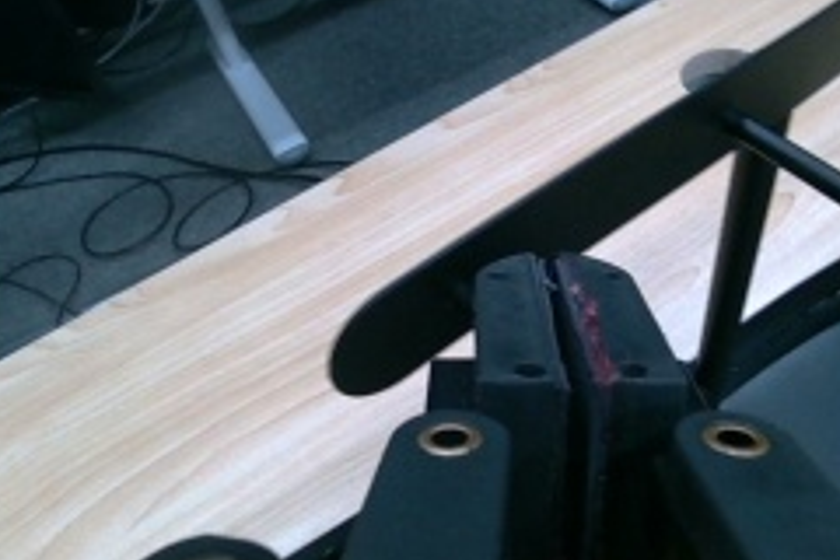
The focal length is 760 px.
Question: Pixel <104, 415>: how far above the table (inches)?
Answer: about 0.0 inches

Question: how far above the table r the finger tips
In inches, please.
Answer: about 7.7 inches

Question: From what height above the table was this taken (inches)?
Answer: about 11.4 inches

